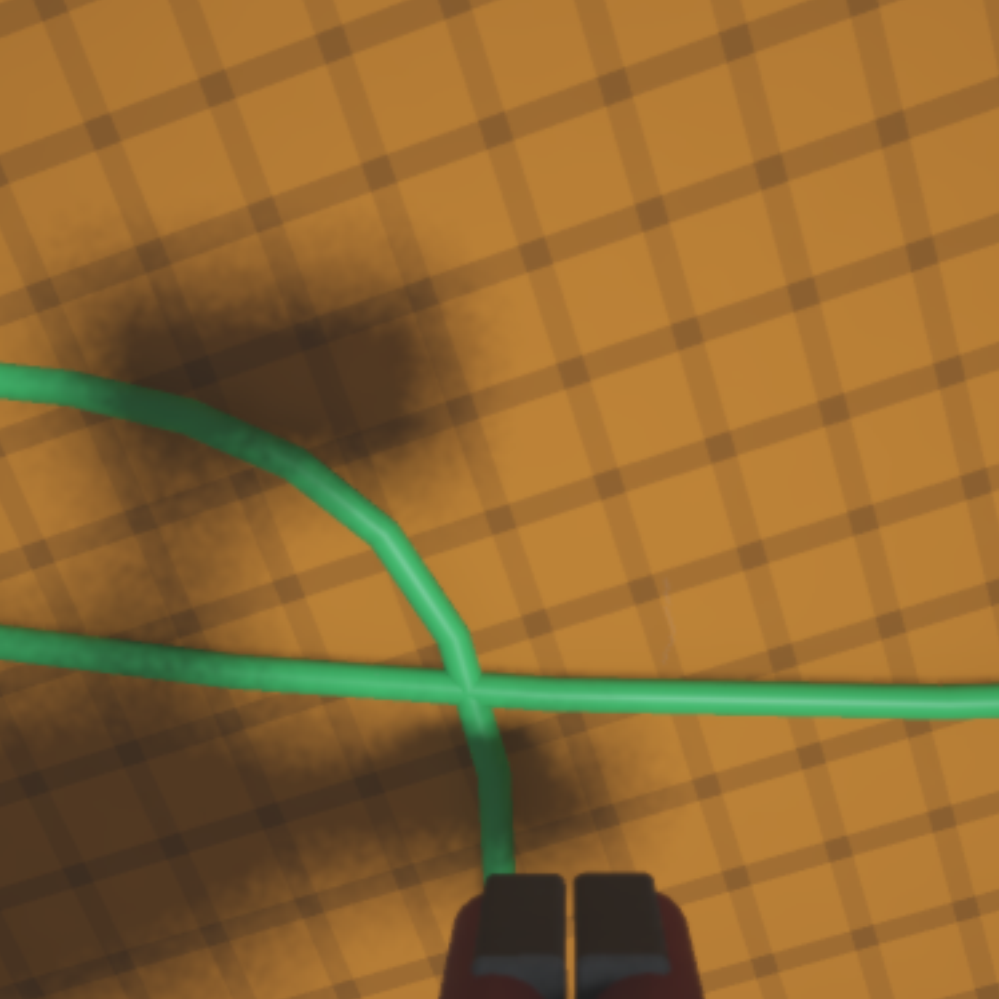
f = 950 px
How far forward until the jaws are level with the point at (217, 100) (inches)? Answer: Around 2.1 inches to go.
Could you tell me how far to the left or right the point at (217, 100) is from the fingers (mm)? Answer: 51 millimeters left or so.
